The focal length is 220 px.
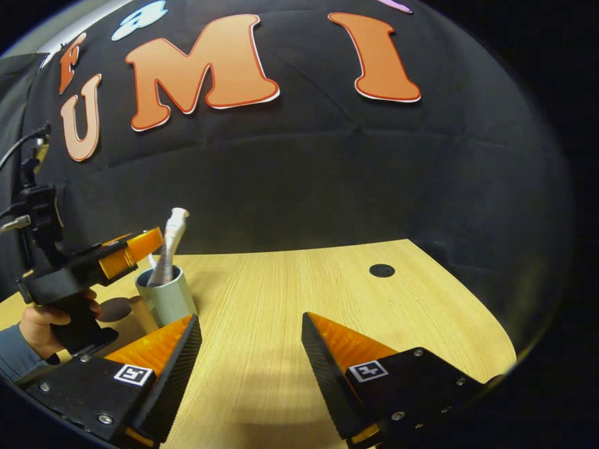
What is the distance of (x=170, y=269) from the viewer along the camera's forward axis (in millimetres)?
262

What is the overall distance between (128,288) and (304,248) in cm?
43.9

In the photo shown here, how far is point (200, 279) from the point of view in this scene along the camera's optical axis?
42.2cm

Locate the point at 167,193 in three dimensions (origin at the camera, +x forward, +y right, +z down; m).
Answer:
(0.458, -0.319, -0.088)

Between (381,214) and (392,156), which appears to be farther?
(381,214)

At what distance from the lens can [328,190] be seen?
0.460 metres

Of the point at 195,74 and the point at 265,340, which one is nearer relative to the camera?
the point at 265,340

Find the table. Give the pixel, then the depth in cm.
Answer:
(286, 293), 37.4 cm

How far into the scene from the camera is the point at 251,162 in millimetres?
430

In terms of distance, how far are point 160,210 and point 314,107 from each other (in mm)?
465

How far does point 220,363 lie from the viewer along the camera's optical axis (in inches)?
8.53

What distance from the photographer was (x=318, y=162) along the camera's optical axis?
430 mm

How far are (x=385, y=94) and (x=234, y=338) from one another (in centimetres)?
55.8

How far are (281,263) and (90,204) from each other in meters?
0.650

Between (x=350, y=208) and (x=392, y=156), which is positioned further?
(x=350, y=208)

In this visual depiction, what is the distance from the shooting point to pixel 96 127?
351 mm

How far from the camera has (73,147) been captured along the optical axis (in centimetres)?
37.2

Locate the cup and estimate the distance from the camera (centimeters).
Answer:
[166,300], 24.6 centimeters

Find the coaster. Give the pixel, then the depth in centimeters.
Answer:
[116, 308], 29.0 centimeters

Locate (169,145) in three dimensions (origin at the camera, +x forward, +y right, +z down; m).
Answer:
(0.402, -0.283, -0.208)
